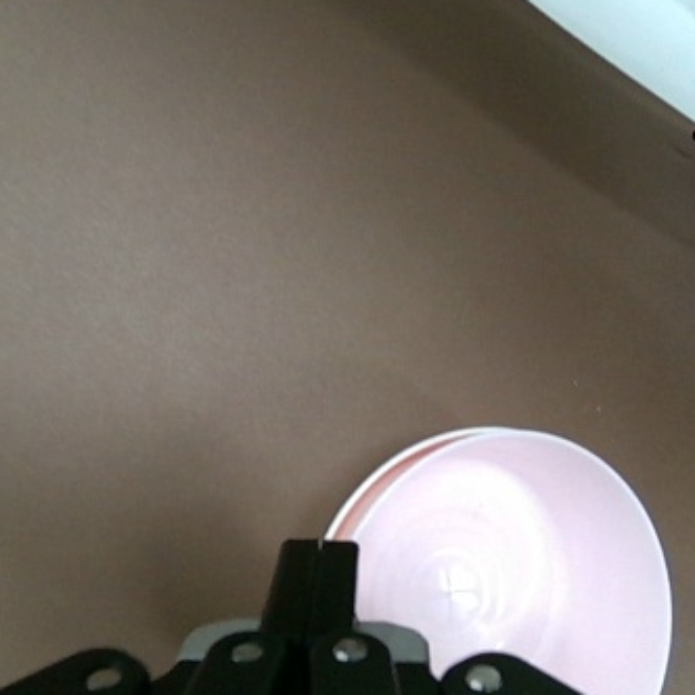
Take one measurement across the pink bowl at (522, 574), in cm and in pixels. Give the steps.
True span ≈ 11.1 cm
Edge pixels: (337, 513), (670, 599)
Span in the image = √((670 - 337)² + (599 - 513)²) = 344 px
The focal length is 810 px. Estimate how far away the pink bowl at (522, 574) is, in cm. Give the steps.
Distance = focal length · true span / span in the image = 810 · 11.1 / 344 = 26.1 cm
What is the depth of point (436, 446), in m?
0.276
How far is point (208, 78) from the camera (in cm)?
29.3
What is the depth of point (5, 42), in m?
0.277
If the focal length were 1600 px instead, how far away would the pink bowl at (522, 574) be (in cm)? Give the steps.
Distance = focal length · true span / span in the image = 1600 · 11.1 / 344 = 51.6 cm
